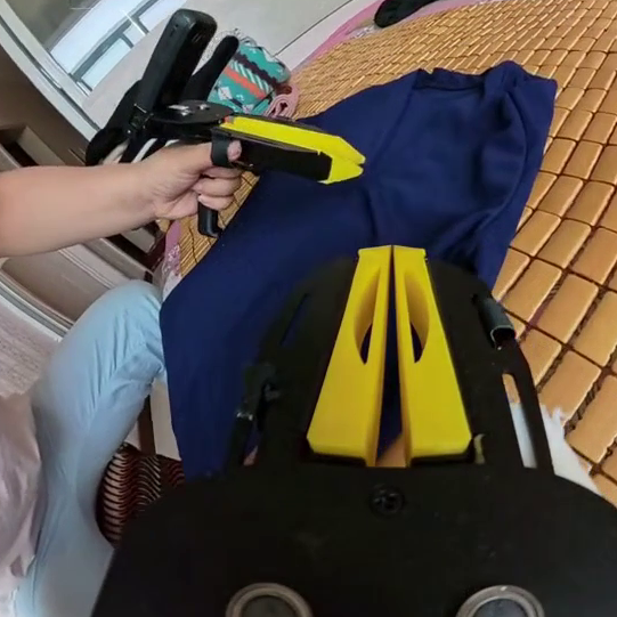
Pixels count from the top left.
Depth to the surface at x=519, y=281, please. (Unit: millimetres) Leave out the unit.
Answer: 150
Depth to the surface at x=428, y=240, please. (Unit: millimetres) Leave out the unit.
Answer: 210
Depth to the surface at x=392, y=439, please. (Unit: millimetres) Leave out the unit.
Answer: 165
